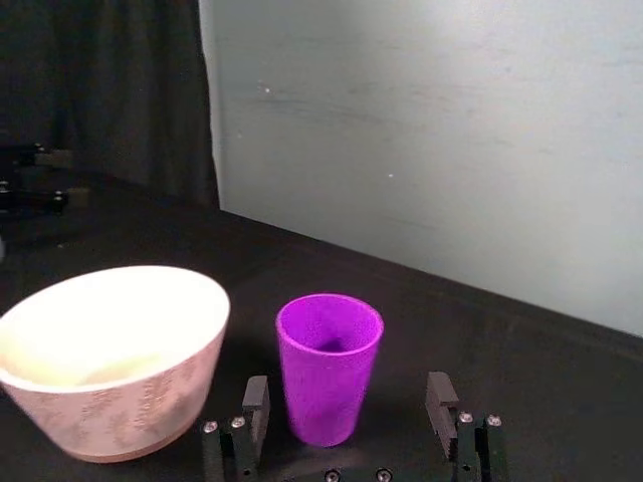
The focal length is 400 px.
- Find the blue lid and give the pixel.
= Not visible
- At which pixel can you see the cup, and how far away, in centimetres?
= 329,367, 22.0 centimetres
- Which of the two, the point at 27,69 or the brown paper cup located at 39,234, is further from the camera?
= No brown paper cup in view
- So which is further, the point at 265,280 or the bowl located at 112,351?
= point at 265,280
